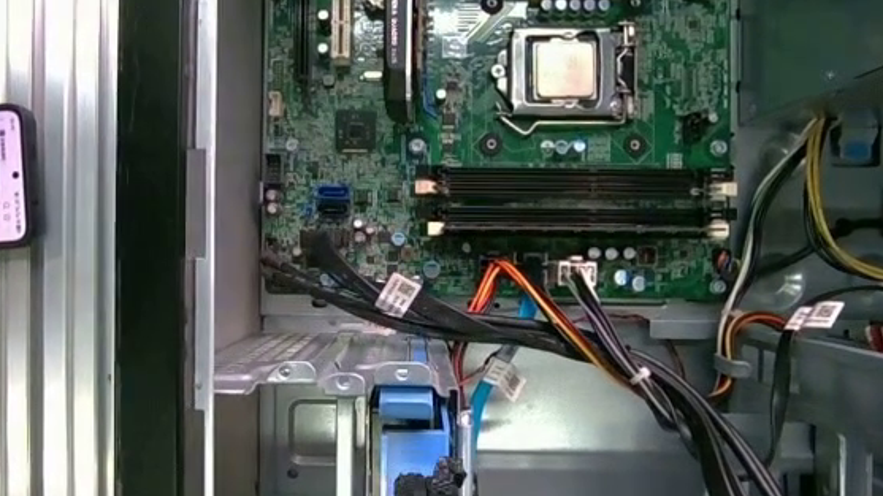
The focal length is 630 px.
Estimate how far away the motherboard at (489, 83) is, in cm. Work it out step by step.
Real size ≈ 24.3 cm
Endpoints: (268, 83), (731, 83)
Apparent size = 731 - 268 = 463 px
Depth = focal length * real size / apparent size = 630 * 24.3 / 463 = 33.1 cm
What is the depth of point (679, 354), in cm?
33.9
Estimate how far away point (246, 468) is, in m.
0.31
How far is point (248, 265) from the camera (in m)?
0.31
